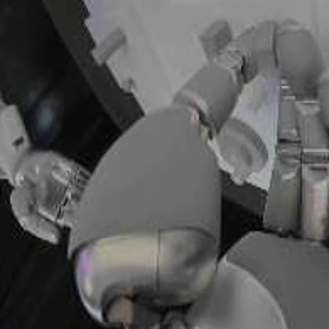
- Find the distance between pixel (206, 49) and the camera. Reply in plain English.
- Seen from the camera, pixel (206, 49) lies at a depth of 0.132 metres.
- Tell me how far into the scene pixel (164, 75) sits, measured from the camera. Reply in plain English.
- The range from the camera to pixel (164, 75) is 0.247 metres.
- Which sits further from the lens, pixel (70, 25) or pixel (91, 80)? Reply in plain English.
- Of pixel (91, 80) and pixel (70, 25), the more remote from the camera is pixel (91, 80).
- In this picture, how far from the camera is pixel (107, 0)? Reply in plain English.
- The range from the camera to pixel (107, 0) is 0.246 metres.
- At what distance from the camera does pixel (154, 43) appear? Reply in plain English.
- Along the camera's viewing axis, pixel (154, 43) is 0.223 metres out.
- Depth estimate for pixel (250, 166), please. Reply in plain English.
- In camera coordinates, pixel (250, 166) has a depth of 0.225 metres.
